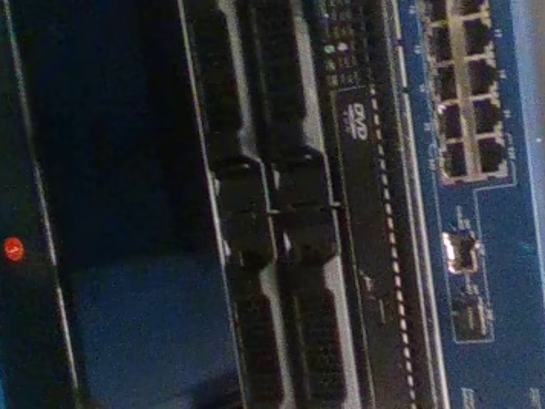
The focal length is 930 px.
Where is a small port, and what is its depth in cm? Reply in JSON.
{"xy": [460, 244], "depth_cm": 35.4}
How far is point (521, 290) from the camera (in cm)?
34.9
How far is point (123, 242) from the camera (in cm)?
49.3
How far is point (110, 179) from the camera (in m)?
0.485
